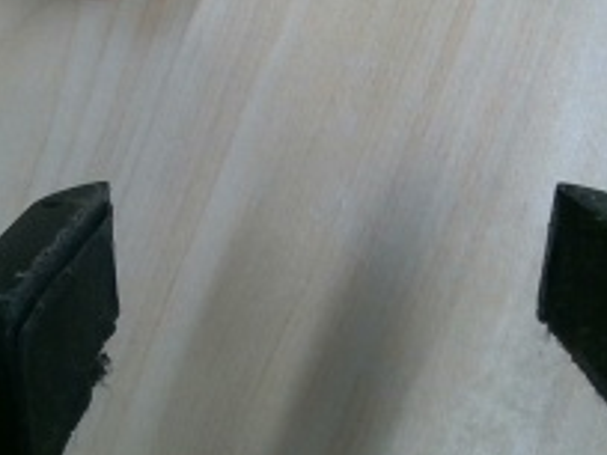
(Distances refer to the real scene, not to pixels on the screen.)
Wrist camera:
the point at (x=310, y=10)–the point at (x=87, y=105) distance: 55 mm.
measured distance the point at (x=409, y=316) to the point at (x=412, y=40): 61 mm.
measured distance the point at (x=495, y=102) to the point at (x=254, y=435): 89 mm.
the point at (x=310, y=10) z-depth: 144 mm.
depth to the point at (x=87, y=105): 142 mm.
